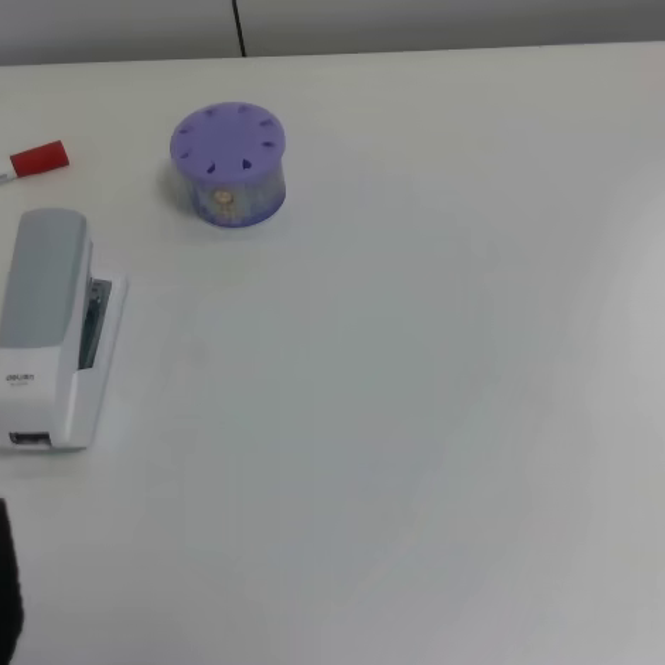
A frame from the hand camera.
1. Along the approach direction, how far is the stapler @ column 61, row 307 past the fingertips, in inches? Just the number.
13
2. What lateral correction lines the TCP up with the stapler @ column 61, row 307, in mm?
164 left
